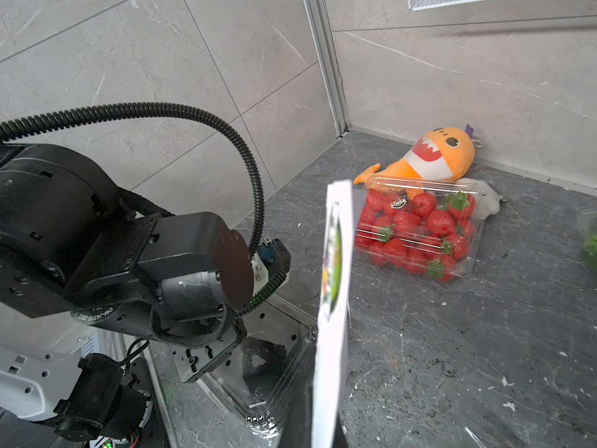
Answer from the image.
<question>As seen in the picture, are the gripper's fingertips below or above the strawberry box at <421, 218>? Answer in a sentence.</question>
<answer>In the picture, the gripper's fingertips are below the strawberry box at <421, 218>.</answer>
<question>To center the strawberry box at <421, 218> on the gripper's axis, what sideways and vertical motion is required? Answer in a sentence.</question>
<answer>The alignment correction needed for the strawberry box at <421, 218> in the end effector's frame is 168 millimeters right and 93 millimeters down.</answer>
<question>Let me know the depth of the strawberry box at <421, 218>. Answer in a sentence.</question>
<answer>The camera is 458 millimeters from the strawberry box at <421, 218>.</answer>
